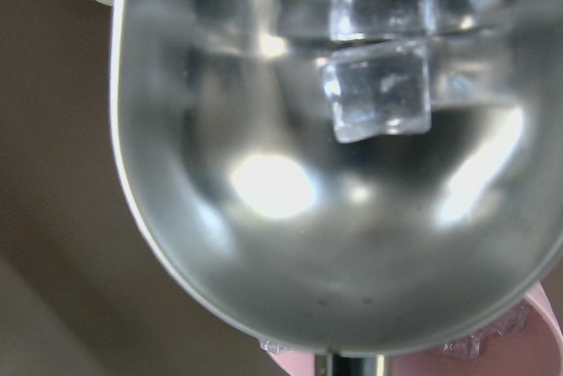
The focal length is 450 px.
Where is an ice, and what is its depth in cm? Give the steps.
Position in the image: (375, 84)
Edges: (327, 97), (428, 84)
Size in the image = sqrt((428 - 327)^2 + (97 - 84)^2) = 102 px
Real size ≈ 2.5 cm
Depth = focal length * real size / size in the image = 450 * 2.5 / 102 = 11.0 cm
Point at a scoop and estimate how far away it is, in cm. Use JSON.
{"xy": [366, 250], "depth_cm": 10.7}
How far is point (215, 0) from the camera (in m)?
0.101
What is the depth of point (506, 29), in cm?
10.6
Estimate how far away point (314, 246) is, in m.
0.108
